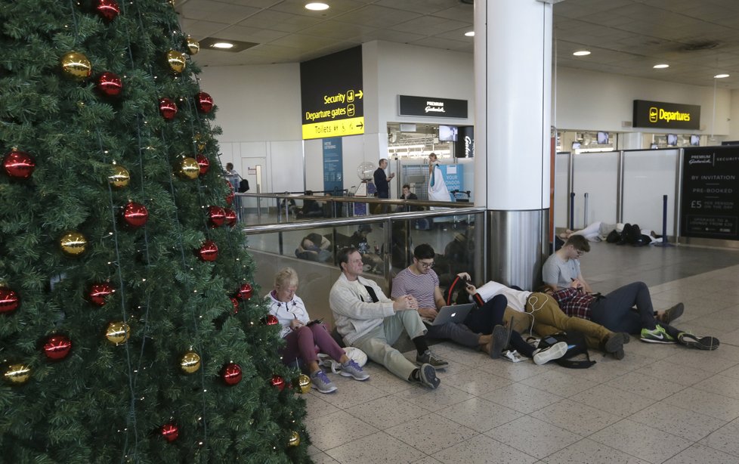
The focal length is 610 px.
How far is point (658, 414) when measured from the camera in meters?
3.96

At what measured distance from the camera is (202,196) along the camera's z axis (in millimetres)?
2721

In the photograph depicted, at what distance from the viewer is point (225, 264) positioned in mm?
2789

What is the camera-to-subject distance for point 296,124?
746 inches

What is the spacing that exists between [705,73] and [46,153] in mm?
23630

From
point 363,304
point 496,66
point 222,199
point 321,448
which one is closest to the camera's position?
point 222,199

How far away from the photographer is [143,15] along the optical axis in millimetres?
2545

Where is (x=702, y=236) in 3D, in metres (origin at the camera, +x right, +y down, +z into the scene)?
(6.85, 0.09, 12.51)

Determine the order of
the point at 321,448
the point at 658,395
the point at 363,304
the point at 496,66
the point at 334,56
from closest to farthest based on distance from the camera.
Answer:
the point at 321,448
the point at 658,395
the point at 363,304
the point at 496,66
the point at 334,56

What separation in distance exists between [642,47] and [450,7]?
7274 mm

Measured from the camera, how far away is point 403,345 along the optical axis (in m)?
5.66

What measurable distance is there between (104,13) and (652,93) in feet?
76.1

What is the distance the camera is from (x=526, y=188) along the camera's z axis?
270 inches

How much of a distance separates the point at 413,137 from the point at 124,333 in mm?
16422

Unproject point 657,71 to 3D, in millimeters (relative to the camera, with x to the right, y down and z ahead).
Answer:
(9717, -5427, 20547)

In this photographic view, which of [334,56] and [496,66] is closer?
[496,66]

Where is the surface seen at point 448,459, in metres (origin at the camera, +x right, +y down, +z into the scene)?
(0.44, 1.27, 3.39)

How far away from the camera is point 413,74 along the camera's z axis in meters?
15.9

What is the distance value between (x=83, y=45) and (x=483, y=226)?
5368mm

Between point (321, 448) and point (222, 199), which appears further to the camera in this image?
point (321, 448)

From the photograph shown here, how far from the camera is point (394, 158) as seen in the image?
17547 mm

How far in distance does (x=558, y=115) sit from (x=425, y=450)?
17734mm
